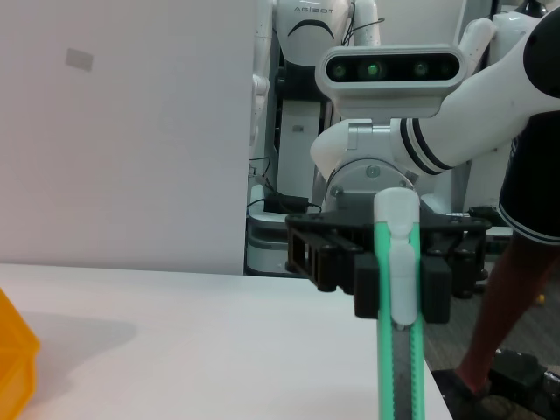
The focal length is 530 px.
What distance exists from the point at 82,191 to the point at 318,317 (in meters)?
0.337

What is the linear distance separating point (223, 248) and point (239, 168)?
0.370ft

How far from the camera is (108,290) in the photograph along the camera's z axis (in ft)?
2.140

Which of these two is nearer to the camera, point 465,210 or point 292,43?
point 292,43

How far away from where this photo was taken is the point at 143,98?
65.0cm

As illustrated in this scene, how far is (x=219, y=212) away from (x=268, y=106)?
192.8 centimetres

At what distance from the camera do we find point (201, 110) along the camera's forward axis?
2.158 feet

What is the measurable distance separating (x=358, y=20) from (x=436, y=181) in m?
1.104

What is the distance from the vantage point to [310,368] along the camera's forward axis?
20.73 inches

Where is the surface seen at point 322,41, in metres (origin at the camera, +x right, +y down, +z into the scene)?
(0.194, -0.688, 2.152)

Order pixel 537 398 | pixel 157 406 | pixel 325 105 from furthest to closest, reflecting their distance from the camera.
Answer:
pixel 325 105 > pixel 537 398 > pixel 157 406

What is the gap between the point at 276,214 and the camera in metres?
2.504

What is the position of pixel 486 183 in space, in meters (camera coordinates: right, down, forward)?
(1.036, -0.143, 2.615)

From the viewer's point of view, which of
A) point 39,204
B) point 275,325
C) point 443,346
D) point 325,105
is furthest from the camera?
point 325,105

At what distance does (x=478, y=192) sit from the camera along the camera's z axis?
103.41 inches

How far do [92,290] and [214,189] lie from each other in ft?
0.638

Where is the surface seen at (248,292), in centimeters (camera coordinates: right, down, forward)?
(-3.1, 10.1, 66.7)

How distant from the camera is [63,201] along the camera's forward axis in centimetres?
68.7

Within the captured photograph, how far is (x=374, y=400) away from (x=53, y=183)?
1.527 ft

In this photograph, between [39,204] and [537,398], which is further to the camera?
[537,398]

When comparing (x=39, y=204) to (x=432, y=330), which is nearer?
(x=39, y=204)

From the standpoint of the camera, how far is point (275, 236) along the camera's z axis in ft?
7.951

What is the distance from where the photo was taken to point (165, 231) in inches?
27.81
